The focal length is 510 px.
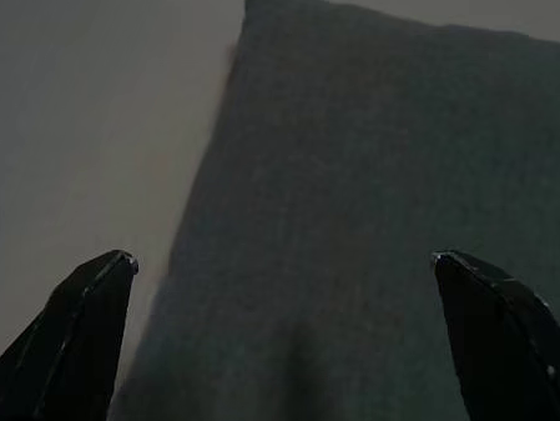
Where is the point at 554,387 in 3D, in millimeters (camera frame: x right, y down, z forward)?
(38, 24, 72)

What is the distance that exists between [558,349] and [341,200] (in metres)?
0.19

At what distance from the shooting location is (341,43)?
0.33m

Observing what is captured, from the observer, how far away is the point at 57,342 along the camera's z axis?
0.07m

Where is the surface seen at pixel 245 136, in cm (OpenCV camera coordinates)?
(-2.1, -4.3, 29.8)

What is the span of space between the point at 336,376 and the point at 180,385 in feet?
0.22

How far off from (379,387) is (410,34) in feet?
0.73

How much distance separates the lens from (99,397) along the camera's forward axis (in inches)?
3.39

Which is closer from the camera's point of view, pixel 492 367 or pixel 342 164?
pixel 492 367

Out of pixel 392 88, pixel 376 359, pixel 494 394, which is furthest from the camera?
pixel 392 88

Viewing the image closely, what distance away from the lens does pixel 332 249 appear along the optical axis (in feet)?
0.81

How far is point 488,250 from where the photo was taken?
245mm

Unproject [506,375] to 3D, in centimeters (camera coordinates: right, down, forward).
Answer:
(3.6, 2.6, 8.3)

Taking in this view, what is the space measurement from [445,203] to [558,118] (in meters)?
0.09

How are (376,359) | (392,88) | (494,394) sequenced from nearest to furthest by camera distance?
(494,394) < (376,359) < (392,88)

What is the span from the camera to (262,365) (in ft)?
0.71

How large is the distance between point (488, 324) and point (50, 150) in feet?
1.36

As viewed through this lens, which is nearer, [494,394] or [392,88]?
[494,394]

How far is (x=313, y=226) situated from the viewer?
25.4 cm

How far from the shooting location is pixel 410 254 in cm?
24.4

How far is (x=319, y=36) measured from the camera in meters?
0.34

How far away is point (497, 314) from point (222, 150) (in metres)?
0.23

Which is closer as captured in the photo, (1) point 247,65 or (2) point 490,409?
(2) point 490,409
